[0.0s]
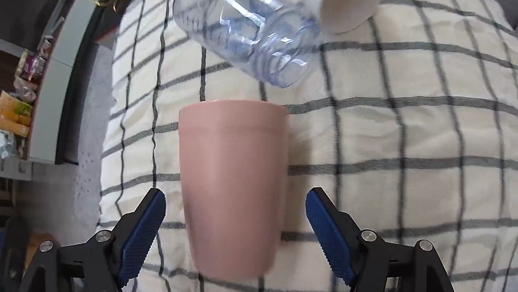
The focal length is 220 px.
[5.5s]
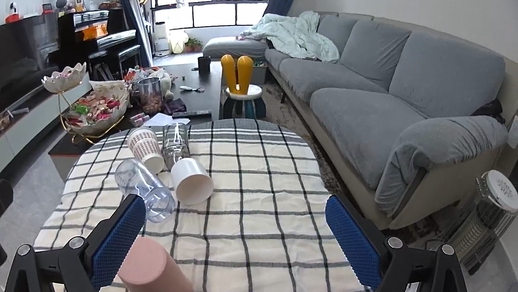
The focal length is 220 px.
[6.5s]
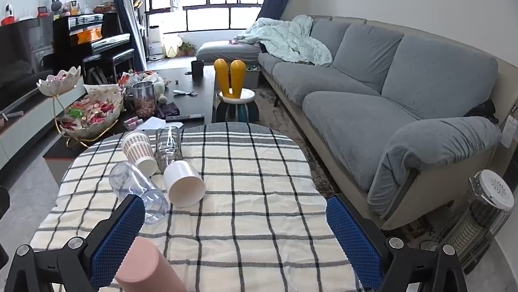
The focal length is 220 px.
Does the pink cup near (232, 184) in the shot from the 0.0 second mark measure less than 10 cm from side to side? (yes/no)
Yes.
